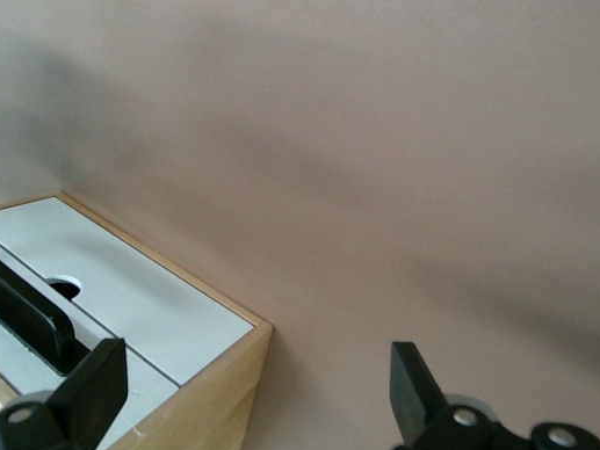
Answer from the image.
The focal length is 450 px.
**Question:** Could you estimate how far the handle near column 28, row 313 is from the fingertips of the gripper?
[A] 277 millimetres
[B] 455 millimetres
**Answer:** [A] 277 millimetres

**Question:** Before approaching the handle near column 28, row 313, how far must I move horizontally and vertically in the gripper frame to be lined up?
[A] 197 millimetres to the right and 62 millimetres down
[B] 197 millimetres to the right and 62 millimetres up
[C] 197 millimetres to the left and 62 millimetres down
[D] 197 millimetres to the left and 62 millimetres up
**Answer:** [C] 197 millimetres to the left and 62 millimetres down

